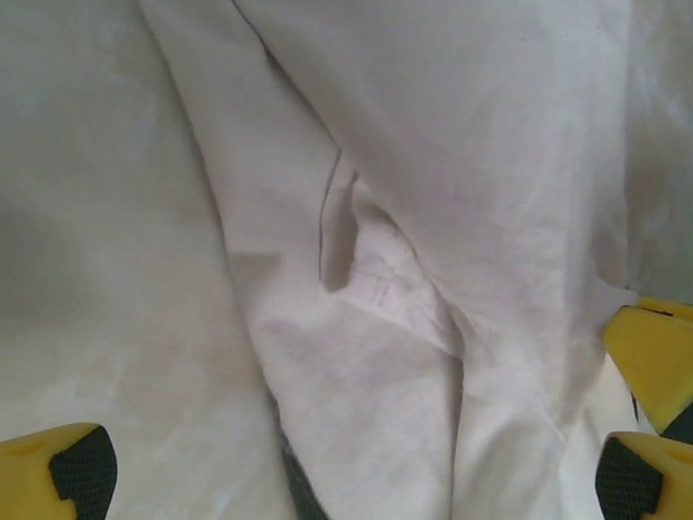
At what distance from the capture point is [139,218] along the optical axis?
12.4cm

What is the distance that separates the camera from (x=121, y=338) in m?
0.125

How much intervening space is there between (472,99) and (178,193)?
0.319ft

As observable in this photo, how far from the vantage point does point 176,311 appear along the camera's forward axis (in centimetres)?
13.1

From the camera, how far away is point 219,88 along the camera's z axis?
0.132 metres

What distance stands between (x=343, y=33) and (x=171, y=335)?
0.328 ft

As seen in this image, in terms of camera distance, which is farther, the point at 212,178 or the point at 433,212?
the point at 433,212

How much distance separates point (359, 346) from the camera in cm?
16.2

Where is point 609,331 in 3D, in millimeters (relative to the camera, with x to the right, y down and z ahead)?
(94, 26, 176)

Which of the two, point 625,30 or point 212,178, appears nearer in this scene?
point 212,178

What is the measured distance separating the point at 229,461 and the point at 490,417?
0.097 meters

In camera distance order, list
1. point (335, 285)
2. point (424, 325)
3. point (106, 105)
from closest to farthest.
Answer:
point (106, 105) → point (335, 285) → point (424, 325)

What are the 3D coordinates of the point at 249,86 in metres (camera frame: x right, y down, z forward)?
(-0.026, -0.047, 0.136)

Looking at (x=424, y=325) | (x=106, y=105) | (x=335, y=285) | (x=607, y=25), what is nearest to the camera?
(x=106, y=105)

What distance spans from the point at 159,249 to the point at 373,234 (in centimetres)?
6.4

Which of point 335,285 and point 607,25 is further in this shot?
point 607,25

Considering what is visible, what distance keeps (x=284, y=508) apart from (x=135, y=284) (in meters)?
0.083

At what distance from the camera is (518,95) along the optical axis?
0.549 ft

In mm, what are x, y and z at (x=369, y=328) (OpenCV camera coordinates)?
(7, 23, 163)

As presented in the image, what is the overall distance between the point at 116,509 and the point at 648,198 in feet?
0.840

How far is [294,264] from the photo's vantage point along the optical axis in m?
0.147

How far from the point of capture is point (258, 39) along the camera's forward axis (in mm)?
136

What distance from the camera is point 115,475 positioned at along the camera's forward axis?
0.314ft
